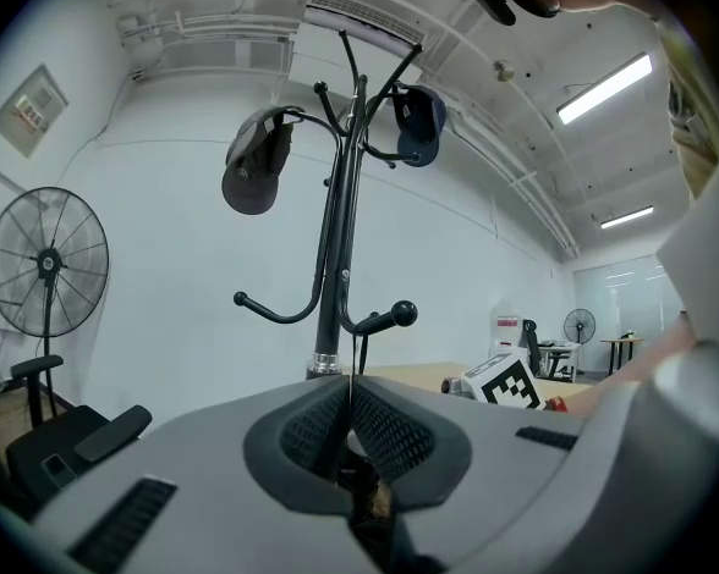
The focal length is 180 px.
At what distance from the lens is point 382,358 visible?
122.3 cm

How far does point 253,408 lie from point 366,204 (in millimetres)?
1462

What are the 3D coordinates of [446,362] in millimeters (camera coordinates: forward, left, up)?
(1421, -735, -628)

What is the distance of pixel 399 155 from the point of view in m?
0.326

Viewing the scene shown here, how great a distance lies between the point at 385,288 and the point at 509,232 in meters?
2.362

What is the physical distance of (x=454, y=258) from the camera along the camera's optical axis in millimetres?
1649

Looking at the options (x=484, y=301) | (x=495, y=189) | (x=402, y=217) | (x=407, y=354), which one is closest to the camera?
(x=407, y=354)

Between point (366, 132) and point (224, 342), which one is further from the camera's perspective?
point (224, 342)

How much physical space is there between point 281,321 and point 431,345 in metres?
1.407

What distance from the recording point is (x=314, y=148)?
1.247m

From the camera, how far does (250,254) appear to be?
97.4cm

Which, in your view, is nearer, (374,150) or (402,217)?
(374,150)

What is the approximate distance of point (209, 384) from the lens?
780 millimetres

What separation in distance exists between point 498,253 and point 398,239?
156.4 cm

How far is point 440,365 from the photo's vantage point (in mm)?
1316

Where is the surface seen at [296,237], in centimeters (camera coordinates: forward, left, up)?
(109.8, 39.2, 31.1)

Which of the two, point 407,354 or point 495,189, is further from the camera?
point 495,189

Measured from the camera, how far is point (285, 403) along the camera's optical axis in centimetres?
7.4

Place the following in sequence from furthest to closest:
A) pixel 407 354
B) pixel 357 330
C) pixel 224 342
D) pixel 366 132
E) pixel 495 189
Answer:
pixel 495 189 > pixel 407 354 > pixel 224 342 > pixel 366 132 > pixel 357 330

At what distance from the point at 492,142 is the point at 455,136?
1.393ft

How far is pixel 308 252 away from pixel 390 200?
83.1 cm

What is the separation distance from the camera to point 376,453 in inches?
3.04

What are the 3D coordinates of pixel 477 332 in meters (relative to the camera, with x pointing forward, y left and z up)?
(1.655, -1.173, -0.454)
